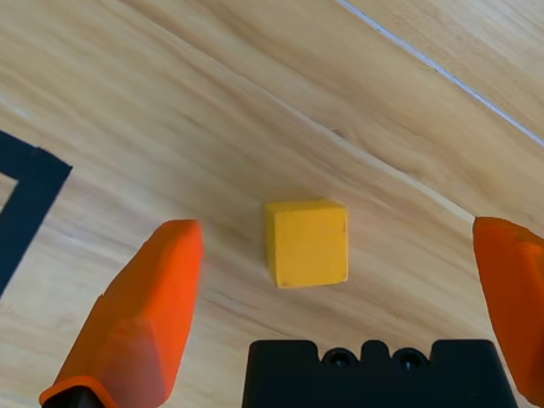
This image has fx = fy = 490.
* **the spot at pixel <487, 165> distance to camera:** 30cm
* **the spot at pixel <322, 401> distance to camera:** 7cm
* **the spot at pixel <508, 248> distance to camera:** 12cm
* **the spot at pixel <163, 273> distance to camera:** 12cm
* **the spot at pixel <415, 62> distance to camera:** 29cm
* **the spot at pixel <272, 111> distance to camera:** 28cm
